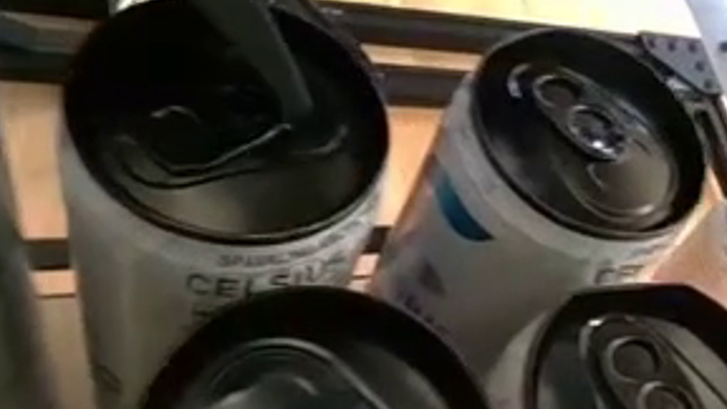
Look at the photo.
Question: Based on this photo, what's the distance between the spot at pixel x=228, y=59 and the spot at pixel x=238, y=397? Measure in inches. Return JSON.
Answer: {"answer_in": 2.5}

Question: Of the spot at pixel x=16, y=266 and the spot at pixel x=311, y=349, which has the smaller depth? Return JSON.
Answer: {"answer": "spot at pixel x=311, y=349"}

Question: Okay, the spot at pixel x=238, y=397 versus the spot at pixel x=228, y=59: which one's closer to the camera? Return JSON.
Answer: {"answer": "spot at pixel x=238, y=397"}

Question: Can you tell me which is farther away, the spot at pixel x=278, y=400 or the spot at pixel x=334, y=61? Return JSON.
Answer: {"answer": "spot at pixel x=334, y=61"}

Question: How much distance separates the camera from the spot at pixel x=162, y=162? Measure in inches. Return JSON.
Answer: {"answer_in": 5.5}

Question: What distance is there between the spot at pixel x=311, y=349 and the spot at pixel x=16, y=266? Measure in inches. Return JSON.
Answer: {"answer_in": 2.8}

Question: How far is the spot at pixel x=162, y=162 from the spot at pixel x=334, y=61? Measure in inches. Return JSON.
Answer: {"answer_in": 1.6}

